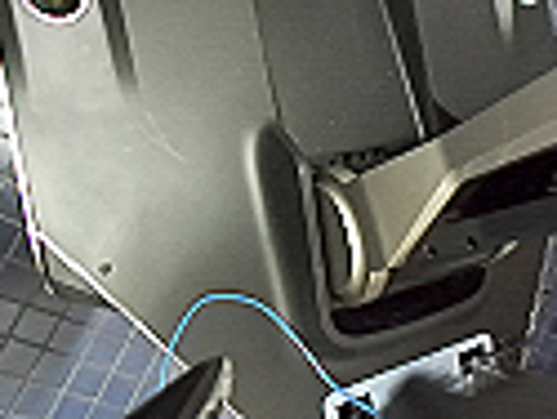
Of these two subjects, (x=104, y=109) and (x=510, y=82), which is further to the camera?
(x=510, y=82)

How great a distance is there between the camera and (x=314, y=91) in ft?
1.490

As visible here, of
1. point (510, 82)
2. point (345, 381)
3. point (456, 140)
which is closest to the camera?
point (456, 140)

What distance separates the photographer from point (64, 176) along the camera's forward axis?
13.11 inches

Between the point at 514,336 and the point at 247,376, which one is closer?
the point at 247,376

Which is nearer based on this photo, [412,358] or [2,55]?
[2,55]

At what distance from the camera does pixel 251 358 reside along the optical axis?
37.4 centimetres

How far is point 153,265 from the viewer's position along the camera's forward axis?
35.3cm

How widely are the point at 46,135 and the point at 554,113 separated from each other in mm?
352

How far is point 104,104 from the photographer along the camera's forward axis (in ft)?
1.138

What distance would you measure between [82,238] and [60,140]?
8.4 centimetres

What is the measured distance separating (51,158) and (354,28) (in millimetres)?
362

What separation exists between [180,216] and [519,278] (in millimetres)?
411

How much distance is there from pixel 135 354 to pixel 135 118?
0.470 m

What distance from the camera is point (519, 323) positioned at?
0.485m

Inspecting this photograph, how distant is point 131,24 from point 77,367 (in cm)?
54.5

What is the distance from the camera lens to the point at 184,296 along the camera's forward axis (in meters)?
0.360

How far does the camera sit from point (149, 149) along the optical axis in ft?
1.172

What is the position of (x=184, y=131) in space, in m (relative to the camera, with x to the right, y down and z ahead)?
(-0.086, -0.071, 0.369)

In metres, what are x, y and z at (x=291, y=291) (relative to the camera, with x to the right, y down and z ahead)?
(0.013, 0.080, 0.386)

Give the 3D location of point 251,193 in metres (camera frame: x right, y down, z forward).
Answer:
(-0.026, -0.015, 0.384)

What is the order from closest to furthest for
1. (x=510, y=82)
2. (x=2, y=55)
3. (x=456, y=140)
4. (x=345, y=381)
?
(x=456, y=140)
(x=2, y=55)
(x=345, y=381)
(x=510, y=82)

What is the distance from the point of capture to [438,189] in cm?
25.8
